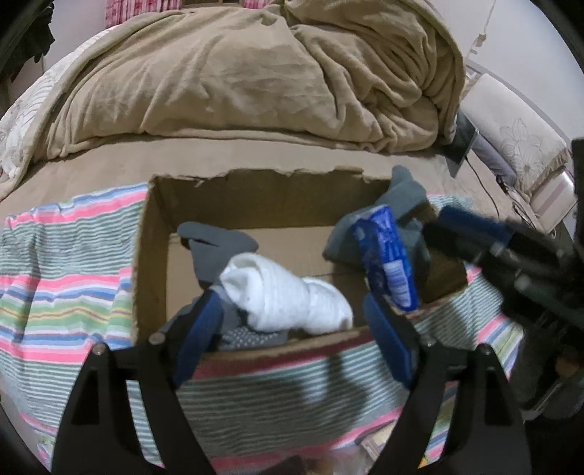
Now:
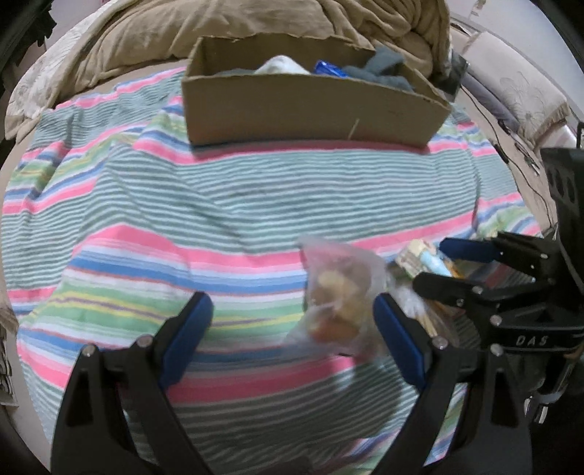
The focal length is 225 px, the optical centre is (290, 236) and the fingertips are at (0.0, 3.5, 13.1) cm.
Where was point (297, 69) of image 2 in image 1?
[273, 303]
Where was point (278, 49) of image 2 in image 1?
[259, 194]
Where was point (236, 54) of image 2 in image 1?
[203, 199]
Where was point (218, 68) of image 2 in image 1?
[180, 217]
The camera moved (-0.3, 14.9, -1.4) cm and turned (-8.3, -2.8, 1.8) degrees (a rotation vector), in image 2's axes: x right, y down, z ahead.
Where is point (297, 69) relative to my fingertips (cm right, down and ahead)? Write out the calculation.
Same point in image 1: (273, 303)
Lens distortion: too large to triangulate
Estimated depth ≈ 14.7 cm
Right of the camera ≈ 0.6 cm
Down from the camera ≈ -13.6 cm
From the fingertips = (right, down, depth) - fingertips = (0.6, -13.6, 14.7) - (0.0, 3.5, 13.1) = (0.6, -17.1, 1.6) cm
Is that point where the fingertips would close? no
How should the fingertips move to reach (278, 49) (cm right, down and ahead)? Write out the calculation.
Same point in image 1: (259, 194)
Lens distortion: too large to triangulate
Estimated depth ≈ 18.6 cm
Right of the camera ≈ -1.3 cm
Down from the camera ≈ -20.9 cm
From the fingertips = (right, down, depth) - fingertips = (-1.3, -20.9, 18.6) - (0.0, 3.5, 13.1) = (-1.3, -24.4, 5.5) cm
Is that point where the fingertips would close? no
